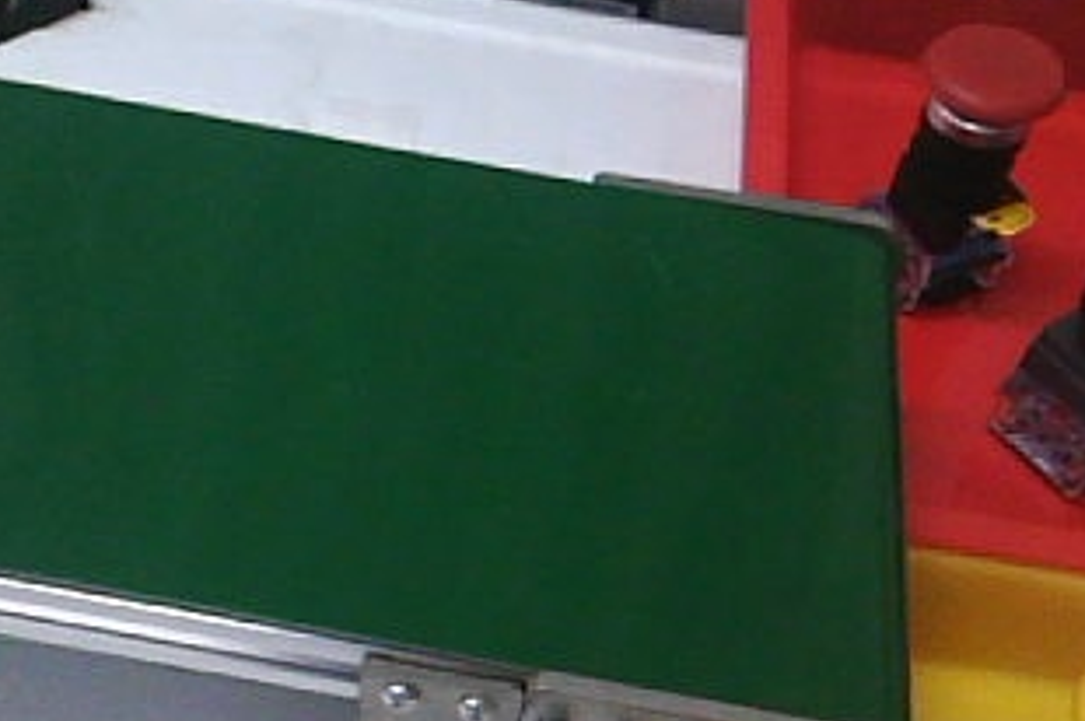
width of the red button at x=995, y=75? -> roughly 4 cm
